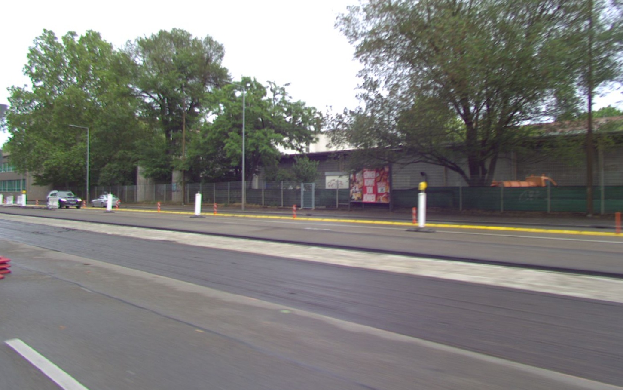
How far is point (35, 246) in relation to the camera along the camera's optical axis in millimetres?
13864

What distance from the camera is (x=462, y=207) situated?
2689 cm

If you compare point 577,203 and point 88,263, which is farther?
point 577,203

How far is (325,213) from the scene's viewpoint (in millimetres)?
34110

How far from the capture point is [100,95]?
6772cm

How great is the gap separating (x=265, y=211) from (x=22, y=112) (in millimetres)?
50527

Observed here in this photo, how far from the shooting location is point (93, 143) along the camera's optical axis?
202 feet

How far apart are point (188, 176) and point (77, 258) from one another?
40.2 m

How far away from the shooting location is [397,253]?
9866mm

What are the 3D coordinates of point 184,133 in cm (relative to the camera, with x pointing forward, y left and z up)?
(4786, 1416, 667)

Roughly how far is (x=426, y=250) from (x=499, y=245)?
186cm

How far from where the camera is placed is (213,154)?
4175 centimetres

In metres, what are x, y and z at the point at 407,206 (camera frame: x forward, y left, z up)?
(29.55, -6.66, -0.78)

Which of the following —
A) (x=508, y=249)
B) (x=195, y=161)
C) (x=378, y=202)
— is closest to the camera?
(x=508, y=249)

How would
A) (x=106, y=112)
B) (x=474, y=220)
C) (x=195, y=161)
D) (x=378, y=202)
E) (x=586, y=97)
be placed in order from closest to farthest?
(x=586, y=97) → (x=474, y=220) → (x=378, y=202) → (x=195, y=161) → (x=106, y=112)

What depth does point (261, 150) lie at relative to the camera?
122 ft

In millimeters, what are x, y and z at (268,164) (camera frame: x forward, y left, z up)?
(39801, 3985, 2810)

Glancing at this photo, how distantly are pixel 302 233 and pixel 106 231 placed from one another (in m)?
9.41

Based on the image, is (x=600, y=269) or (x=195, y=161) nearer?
(x=600, y=269)

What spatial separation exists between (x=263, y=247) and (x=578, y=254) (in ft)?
24.9

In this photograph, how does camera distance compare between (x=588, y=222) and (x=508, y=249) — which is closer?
(x=508, y=249)

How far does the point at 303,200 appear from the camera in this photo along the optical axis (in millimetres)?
36182

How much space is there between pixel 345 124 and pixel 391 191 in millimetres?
5590
